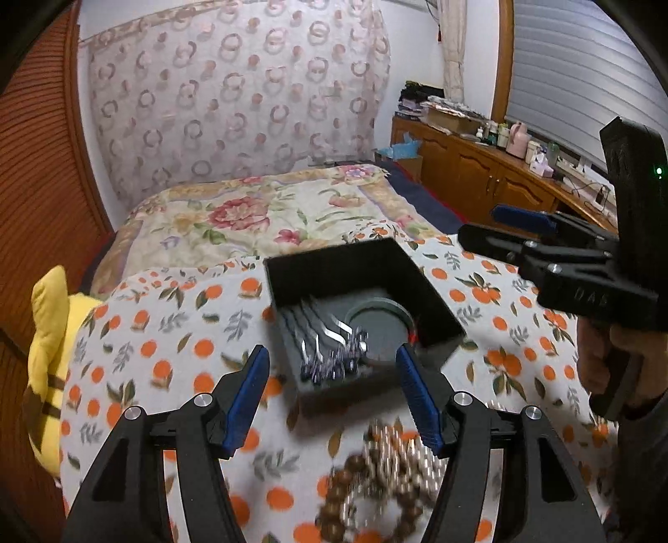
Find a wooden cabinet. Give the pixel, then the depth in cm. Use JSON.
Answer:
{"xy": [480, 176], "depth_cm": 126.6}

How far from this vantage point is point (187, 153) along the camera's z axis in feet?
4.876

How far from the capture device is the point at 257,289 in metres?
0.273

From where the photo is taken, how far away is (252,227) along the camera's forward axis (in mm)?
877

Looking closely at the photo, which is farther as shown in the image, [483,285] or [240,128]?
[240,128]

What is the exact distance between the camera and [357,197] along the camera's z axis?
1.068 m

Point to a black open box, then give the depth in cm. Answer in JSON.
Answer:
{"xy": [334, 272], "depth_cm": 24.9}

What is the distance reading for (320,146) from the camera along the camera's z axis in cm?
185.0

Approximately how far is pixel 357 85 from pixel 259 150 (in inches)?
36.65

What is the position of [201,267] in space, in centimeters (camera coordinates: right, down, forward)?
(-40.3, -5.2, 70.7)

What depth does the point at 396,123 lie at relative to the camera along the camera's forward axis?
1848 millimetres

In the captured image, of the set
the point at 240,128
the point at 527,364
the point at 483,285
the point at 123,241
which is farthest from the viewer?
the point at 240,128

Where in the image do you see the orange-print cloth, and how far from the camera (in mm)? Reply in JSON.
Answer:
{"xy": [167, 334], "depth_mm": 221}

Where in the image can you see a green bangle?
(378, 330)

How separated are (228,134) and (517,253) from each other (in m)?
1.979

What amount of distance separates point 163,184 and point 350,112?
5.128ft

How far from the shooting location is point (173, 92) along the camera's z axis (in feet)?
3.715

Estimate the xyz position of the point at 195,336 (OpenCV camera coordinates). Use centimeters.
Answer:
(-13.6, 5.1, 22.4)

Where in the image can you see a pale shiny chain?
[397,451]

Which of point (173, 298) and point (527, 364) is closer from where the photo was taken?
point (527, 364)

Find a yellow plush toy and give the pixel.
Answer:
(50, 334)

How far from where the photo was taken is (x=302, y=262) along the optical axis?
0.232m

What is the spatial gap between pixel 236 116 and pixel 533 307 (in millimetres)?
1972
